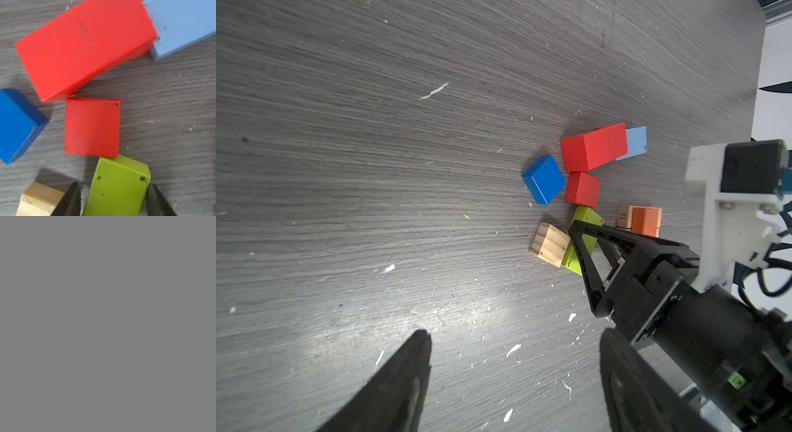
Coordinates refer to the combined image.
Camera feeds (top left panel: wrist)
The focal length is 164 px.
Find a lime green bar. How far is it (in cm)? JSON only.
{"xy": [115, 208], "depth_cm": 8.8}
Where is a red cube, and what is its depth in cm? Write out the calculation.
Position in the image: (92, 127)
Edge pixels: (90, 155), (93, 98)
Size in pixels = sqrt((93 - 90)^2 + (155 - 98)^2) = 57 px
Physical size ≈ 3.0 cm
Distance = focal length * physical size / size in pixels = 164 * 3.0 / 57 = 8.6 cm
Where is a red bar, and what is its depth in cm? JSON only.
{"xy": [84, 38], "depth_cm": 7.4}
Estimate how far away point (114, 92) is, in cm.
10.3
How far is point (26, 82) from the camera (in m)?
0.11
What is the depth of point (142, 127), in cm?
10.2
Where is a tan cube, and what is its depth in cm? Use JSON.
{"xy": [37, 205], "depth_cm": 9.5}
